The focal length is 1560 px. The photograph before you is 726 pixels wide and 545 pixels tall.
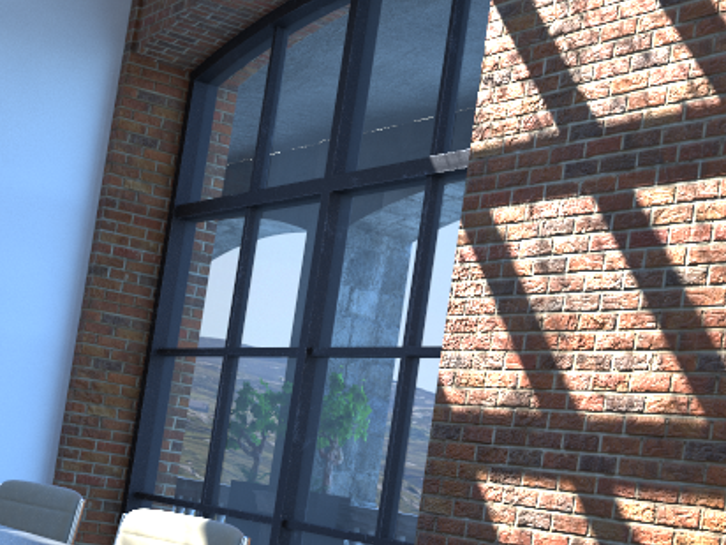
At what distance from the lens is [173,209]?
29.9ft

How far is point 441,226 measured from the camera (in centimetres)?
684

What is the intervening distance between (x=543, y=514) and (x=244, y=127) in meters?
4.15

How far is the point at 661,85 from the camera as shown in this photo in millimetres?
5036

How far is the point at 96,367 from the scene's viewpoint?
8877 mm

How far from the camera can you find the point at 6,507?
212 inches

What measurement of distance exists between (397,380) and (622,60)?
6.86 feet

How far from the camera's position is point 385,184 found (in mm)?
7246

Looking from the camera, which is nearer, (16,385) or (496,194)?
(496,194)

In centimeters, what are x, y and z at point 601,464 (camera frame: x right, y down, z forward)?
(75, 61, 491)

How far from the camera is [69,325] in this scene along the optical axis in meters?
8.92

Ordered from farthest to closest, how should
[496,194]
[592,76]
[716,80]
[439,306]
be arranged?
[439,306] → [496,194] → [592,76] → [716,80]

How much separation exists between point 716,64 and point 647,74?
0.31 m

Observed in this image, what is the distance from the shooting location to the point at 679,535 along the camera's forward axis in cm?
455

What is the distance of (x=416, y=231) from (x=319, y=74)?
4.72ft

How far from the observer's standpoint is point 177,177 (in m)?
9.15

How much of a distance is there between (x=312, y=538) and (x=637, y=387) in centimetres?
277

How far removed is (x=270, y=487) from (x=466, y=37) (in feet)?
7.84

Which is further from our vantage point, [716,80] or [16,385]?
[16,385]

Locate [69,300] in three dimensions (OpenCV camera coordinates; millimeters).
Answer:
(-1683, 163, 8927)

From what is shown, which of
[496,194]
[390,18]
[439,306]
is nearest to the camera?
[496,194]

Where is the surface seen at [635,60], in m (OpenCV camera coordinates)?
(0.89, -0.69, 5.17)
